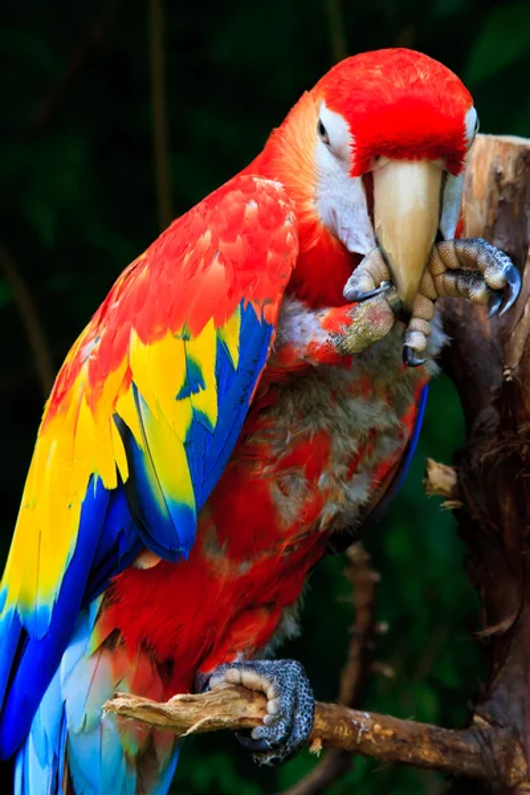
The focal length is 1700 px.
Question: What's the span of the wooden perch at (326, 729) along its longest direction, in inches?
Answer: 7.9

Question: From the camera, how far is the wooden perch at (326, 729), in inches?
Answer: 32.0

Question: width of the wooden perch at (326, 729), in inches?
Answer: 0.9

